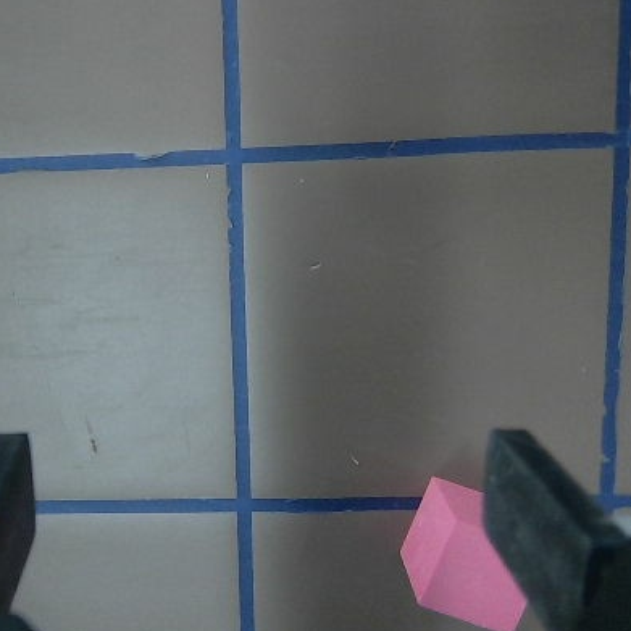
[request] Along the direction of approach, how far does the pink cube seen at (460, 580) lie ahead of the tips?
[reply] Roughly 25.7 centimeters
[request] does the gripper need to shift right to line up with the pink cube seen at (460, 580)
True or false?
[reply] True
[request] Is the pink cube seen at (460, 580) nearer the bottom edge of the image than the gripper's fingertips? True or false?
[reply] True
